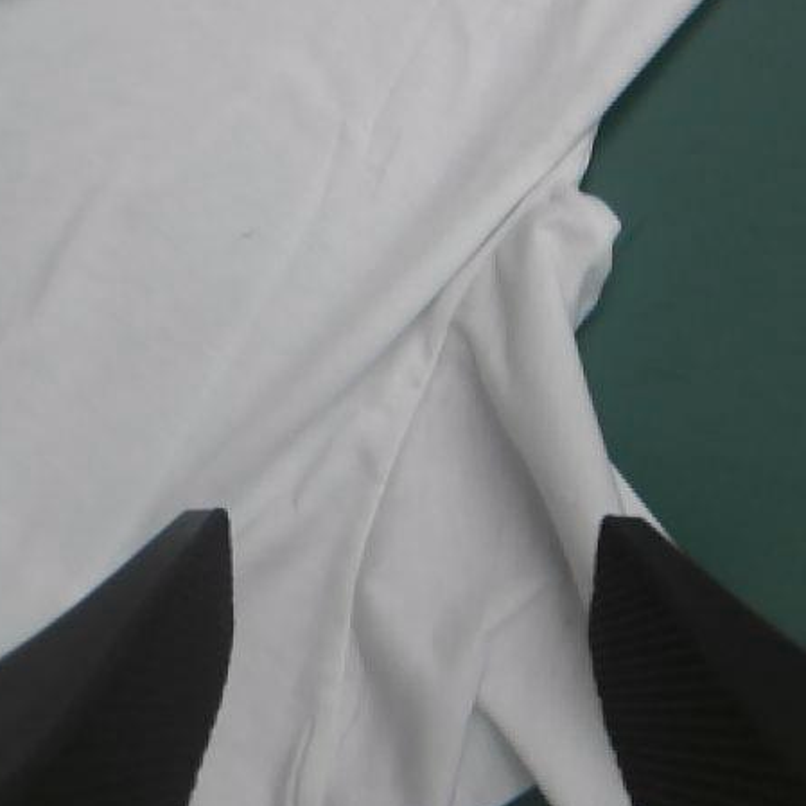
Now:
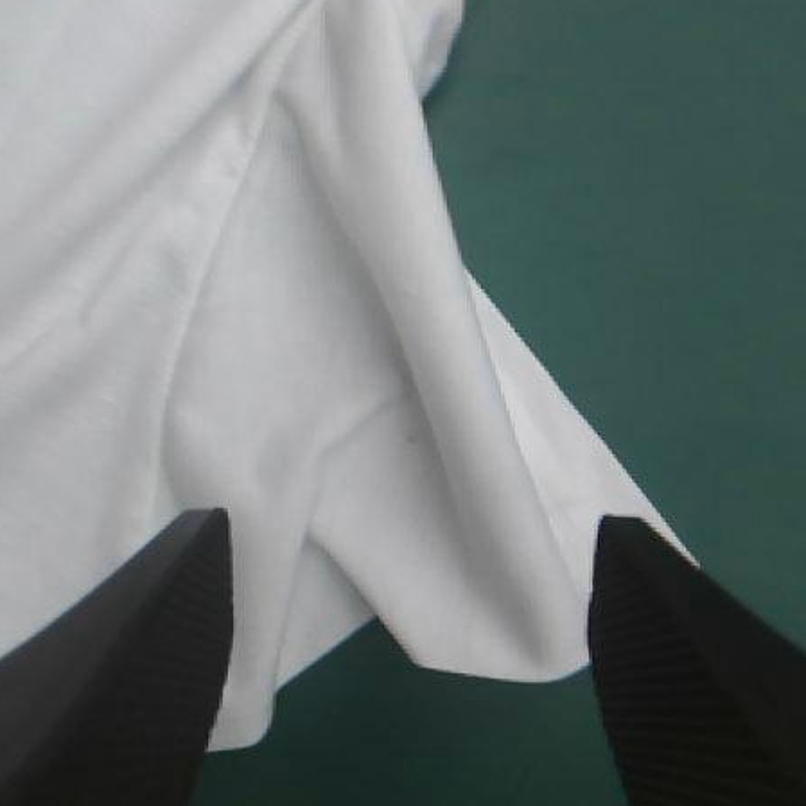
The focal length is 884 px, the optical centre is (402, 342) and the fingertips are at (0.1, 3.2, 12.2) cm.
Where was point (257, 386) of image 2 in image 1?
[434, 566]
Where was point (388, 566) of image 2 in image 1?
[548, 740]
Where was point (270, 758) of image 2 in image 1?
out of view
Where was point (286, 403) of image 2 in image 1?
[458, 582]
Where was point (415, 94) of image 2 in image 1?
[570, 329]
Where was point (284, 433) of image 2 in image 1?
[457, 609]
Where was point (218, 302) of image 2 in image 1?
[403, 491]
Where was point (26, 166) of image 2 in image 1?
[254, 373]
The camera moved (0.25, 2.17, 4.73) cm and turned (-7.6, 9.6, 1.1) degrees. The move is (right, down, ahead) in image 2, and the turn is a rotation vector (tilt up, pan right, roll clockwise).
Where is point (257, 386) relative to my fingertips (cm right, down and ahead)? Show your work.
Same point in image 1: (434, 566)
Lens distortion: small
With the camera's turn undone = (434, 566) rotated by (7.6, -9.6, -1.1) degrees = (289, 446)
Parallax in y = 446 - 386 = 60 px
Pixels from centre = 446 - 342 = 104 px
Depth = (focal length * move down - pixels from centre * move ahead) / parallax = (884 * 2.17 - 104 * 4.73) / 60 = (1918.28 - 491.92) / 60 = 1426.36 / 60 = 23.8 cm
Right of the camera = (x - centre x) * depth / focal length = (257 - 402) * 23.8 / 884 = -3.9 cm
Down from the camera = (y - centre y) * depth / focal length = (386 - 342) * 23.8 / 884 = 1.2 cm
From the fingertips = (right, down, depth) - fingertips = (-3.9, 1.2, 23.8) - (0.1, 3.2, 12.2) = (-4.0, -2.0, 11.6) cm
Would the fingertips close on that exact spot? no
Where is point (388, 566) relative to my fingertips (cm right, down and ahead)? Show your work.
Same point in image 1: (548, 740)
Lens distortion: small, but there's too little parallax to triangulate reliably
Depth ~ 23.7 cm
Right of the camera = (x - centre x) * depth / focal length = (388 - 402) * 23.7 / 884 = -0.4 cm
Down from the camera = (y - centre y) * depth / focal length = (566 - 342) * 23.7 / 884 = 6.0 cm
From the fingertips = (right, down, depth) - fingertips = (-0.4, 6.0, 23.7) - (0.1, 3.2, 12.2) = (-0.5, 2.8, 11.5) cm
Would the fingertips close on that exact spot? no
